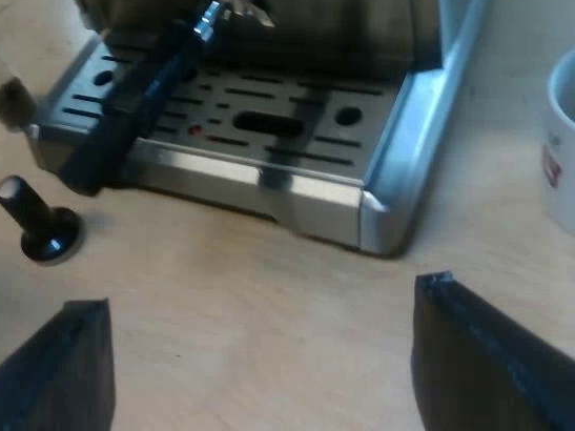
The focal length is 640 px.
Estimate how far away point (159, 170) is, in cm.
48.4
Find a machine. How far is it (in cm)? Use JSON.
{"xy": [217, 179], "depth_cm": 45.6}
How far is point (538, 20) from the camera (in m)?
0.53
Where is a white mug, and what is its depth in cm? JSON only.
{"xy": [559, 147], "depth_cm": 37.0}
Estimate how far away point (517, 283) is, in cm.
40.3
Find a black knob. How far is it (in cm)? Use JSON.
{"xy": [39, 221], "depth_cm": 49.2}
